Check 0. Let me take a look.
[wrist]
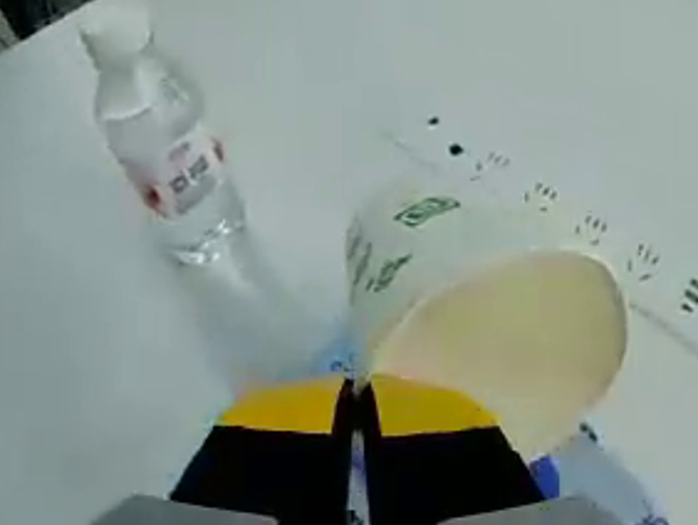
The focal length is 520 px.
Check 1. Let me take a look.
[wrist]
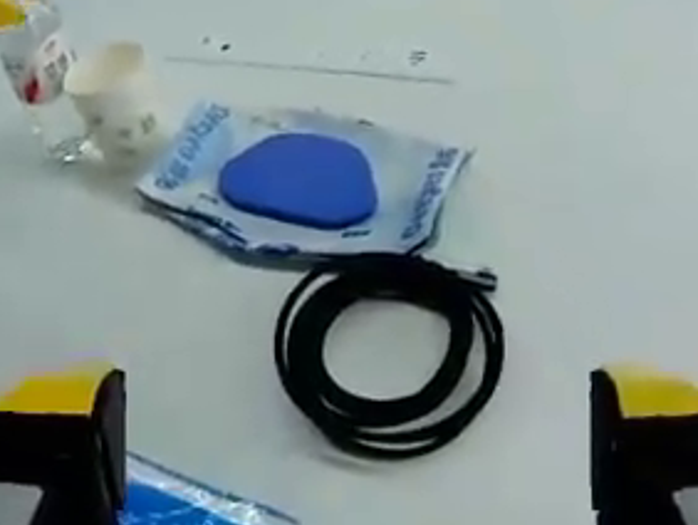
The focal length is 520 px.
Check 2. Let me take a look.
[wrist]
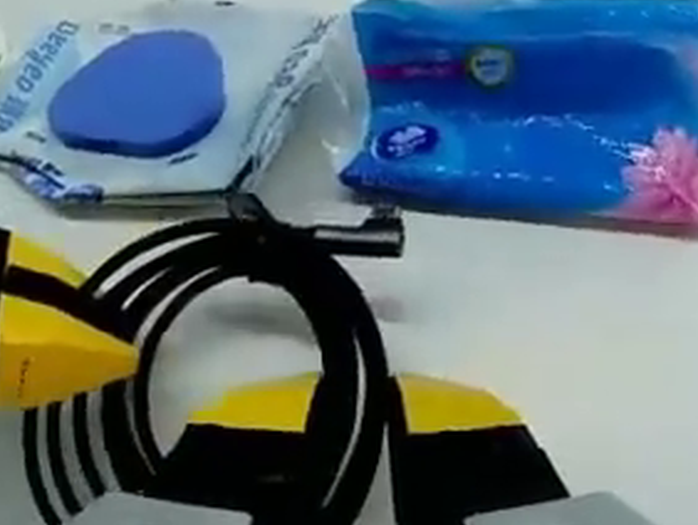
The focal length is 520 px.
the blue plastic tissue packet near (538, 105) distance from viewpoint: 17 cm.
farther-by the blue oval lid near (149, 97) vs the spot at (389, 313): 6 cm.
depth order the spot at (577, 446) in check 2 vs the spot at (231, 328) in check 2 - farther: The spot at (231, 328) in check 2.
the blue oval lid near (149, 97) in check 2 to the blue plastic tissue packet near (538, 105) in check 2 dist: 18 cm.
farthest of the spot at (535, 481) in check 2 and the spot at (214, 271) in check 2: The spot at (214, 271) in check 2.
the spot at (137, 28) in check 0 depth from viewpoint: 21 cm.
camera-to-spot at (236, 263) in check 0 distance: 35 cm.
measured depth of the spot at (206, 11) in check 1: 58 cm.
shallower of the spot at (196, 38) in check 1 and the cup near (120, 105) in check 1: The cup near (120, 105) in check 1.
